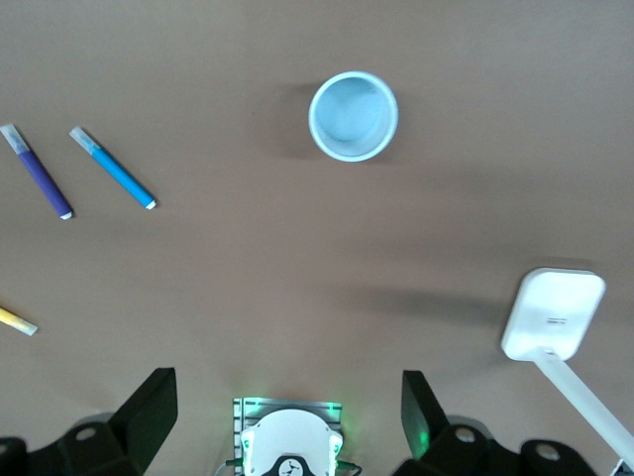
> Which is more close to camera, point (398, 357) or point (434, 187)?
point (434, 187)
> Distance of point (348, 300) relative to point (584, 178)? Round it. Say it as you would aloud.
thirty-eight centimetres
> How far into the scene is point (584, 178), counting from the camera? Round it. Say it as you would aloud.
fifty-two centimetres
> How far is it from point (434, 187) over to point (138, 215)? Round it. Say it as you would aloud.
forty-two centimetres
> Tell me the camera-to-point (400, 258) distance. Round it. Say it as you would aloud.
fifty-seven centimetres
